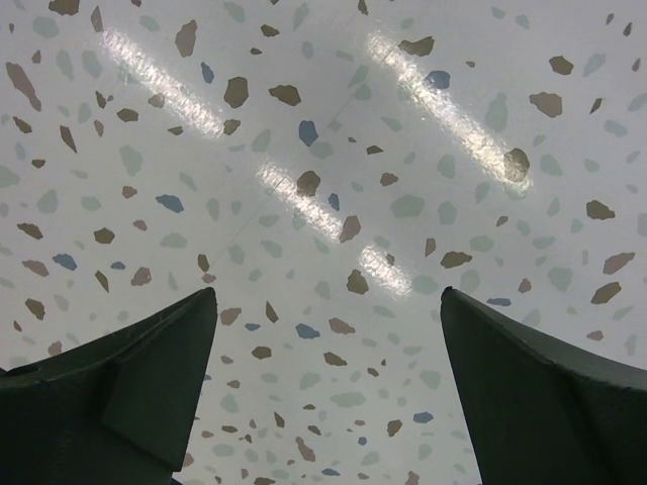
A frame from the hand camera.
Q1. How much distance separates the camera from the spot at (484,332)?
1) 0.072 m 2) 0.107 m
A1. 2

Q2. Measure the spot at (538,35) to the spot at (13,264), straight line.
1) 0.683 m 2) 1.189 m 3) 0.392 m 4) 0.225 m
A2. 3

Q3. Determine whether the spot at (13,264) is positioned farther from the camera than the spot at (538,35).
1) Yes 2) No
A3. 1

